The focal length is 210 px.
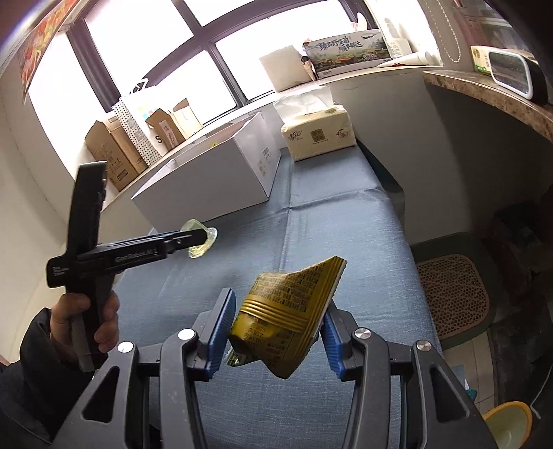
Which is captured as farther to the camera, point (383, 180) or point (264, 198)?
point (383, 180)

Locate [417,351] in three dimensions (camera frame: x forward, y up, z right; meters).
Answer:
(0.058, -0.043, 0.055)

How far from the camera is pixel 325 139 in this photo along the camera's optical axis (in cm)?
37.2

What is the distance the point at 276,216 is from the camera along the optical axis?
0.308 metres

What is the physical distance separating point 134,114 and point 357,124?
3.101ft

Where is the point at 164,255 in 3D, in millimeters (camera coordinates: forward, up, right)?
(165, -14, -92)

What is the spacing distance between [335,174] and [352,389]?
0.974ft

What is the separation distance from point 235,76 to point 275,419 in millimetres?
1214

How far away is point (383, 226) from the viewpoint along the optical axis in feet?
0.677

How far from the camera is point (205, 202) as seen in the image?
372 mm

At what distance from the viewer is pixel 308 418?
0.110 metres

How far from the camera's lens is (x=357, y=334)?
75 mm

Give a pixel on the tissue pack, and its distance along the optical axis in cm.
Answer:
[319, 134], 36.8 cm

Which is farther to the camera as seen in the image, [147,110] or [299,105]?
[147,110]

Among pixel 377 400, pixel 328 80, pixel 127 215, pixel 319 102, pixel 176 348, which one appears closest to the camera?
pixel 377 400

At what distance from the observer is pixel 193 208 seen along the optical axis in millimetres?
385

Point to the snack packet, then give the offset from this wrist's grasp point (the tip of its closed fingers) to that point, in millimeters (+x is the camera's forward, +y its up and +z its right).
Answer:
[294, 311], offset (-40, 5, 8)

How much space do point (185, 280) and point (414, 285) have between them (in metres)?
0.291

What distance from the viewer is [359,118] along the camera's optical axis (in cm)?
43.3
